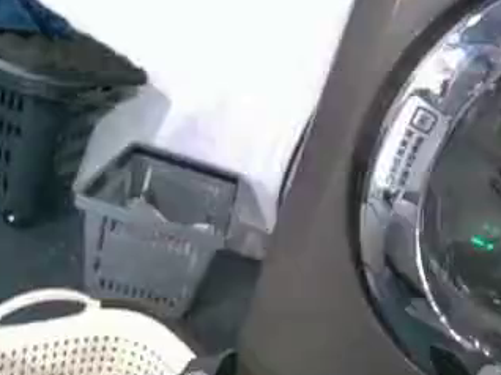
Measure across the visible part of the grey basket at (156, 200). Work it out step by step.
True span: about 24.2 cm
Edges: (78, 206), (214, 251)
Span in pixels = sqrt((214 - 78)^2 + (251 - 206)^2) = 143 px
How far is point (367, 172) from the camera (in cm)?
56.6
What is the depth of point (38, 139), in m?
1.011
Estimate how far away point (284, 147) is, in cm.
128.9
